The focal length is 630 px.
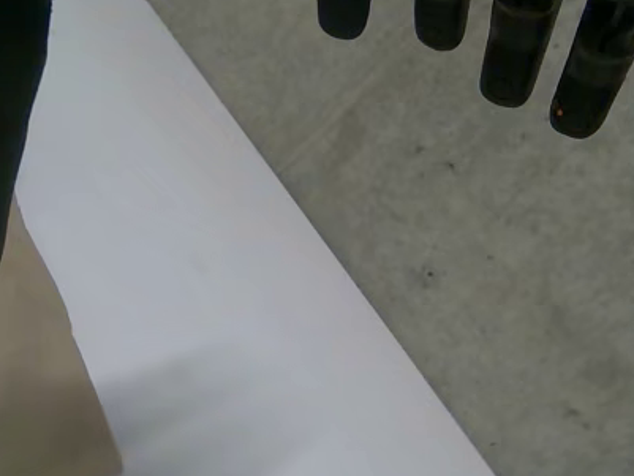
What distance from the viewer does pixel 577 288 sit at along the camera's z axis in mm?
615

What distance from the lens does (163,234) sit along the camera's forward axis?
0.490m

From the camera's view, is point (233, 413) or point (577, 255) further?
point (577, 255)

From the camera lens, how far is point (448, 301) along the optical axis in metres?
0.673

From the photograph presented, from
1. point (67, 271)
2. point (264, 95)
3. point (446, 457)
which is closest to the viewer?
point (67, 271)

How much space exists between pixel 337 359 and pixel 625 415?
0.293 metres

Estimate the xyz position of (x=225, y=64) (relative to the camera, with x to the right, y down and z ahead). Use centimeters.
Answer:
(-11.3, -21.4, 78.2)

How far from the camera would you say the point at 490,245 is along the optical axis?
0.650m

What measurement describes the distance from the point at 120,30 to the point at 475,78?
1.286 feet

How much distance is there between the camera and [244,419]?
419mm

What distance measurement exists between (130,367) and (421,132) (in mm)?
424

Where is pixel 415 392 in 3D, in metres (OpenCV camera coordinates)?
(0.102, 0.162, 0.644)

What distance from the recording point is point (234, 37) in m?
0.773

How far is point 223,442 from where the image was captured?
391 millimetres

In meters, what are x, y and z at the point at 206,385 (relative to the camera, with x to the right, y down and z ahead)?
(-0.075, 0.099, 0.416)

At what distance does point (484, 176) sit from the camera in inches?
25.62

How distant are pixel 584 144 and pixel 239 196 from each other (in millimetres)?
341

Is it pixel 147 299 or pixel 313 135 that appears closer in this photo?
pixel 147 299

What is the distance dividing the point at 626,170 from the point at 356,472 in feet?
1.243

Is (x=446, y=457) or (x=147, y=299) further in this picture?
(x=446, y=457)

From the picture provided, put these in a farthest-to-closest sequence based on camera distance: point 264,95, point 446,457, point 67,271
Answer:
point 264,95, point 446,457, point 67,271

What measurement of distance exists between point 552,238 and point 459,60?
0.206 metres

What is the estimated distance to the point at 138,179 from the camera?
0.520 m
